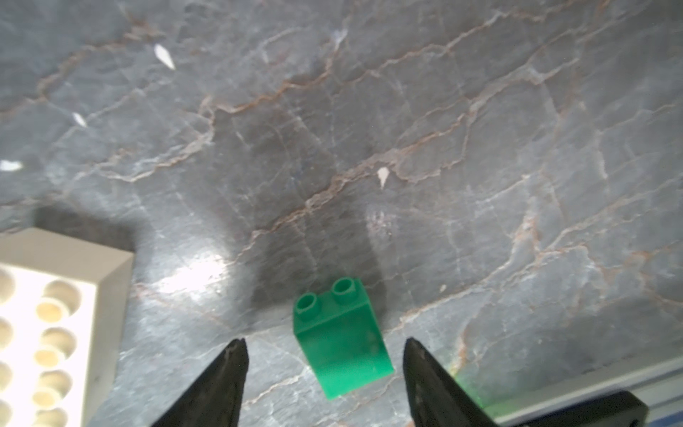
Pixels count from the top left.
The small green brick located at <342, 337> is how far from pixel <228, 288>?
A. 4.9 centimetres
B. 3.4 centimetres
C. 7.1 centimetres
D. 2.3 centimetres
A. 4.9 centimetres

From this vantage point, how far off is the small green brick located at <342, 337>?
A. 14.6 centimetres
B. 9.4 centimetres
B. 9.4 centimetres

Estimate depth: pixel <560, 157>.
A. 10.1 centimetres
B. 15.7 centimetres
A. 10.1 centimetres

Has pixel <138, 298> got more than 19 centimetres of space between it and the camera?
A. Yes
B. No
B. No

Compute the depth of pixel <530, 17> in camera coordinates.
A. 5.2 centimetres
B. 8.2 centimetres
B. 8.2 centimetres

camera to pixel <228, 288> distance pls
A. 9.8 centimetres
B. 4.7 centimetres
A. 9.8 centimetres

